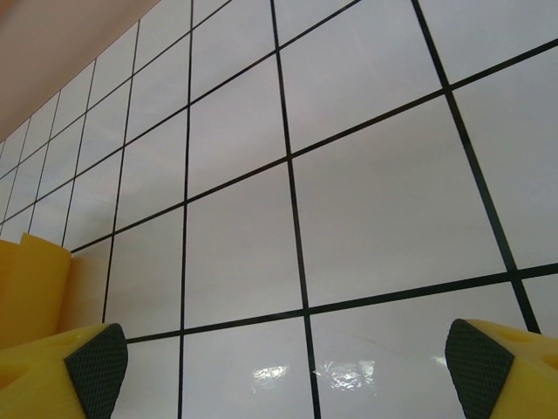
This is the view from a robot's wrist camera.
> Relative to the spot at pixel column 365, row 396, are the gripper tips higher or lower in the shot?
higher
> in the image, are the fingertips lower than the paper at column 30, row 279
yes
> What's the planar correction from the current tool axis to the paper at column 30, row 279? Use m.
0.231 to the left and 0.122 down
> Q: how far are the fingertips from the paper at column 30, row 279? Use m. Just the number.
0.320
